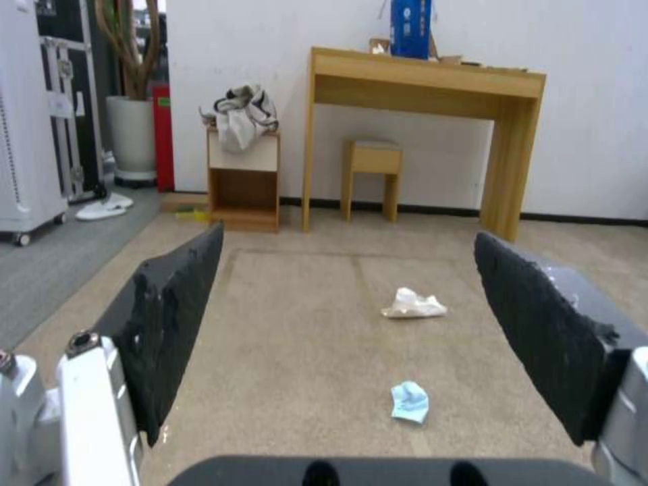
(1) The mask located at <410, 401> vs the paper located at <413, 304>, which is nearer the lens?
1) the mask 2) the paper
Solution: 1
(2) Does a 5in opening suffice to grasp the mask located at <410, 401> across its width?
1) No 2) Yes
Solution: 2
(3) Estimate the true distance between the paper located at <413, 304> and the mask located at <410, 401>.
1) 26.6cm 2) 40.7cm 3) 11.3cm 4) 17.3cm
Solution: 2
